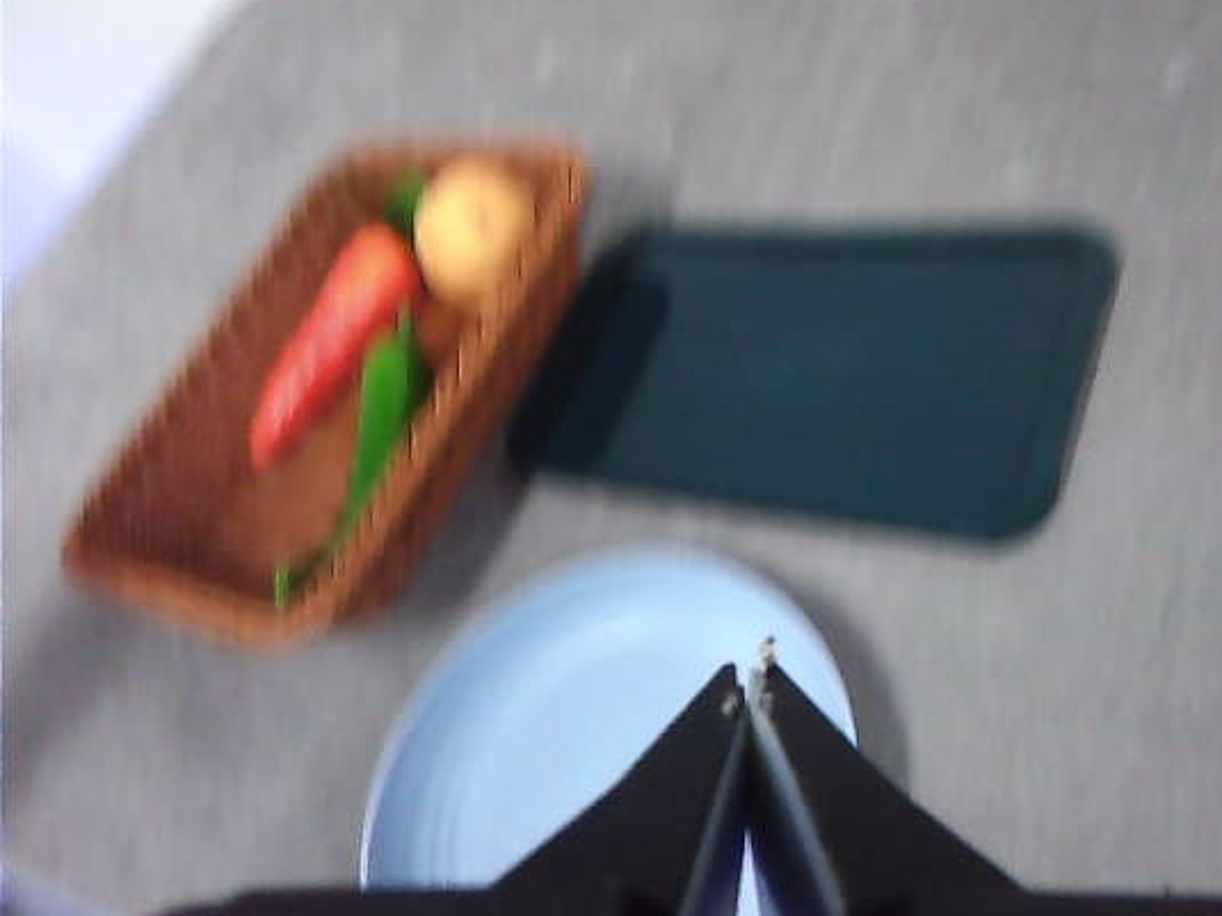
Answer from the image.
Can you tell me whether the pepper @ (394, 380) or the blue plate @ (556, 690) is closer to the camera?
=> the blue plate
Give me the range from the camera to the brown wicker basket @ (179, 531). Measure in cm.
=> about 53.3 cm
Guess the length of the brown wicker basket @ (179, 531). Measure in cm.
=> about 27.8 cm
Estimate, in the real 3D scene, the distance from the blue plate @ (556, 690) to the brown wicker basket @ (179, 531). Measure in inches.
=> about 9.5 in
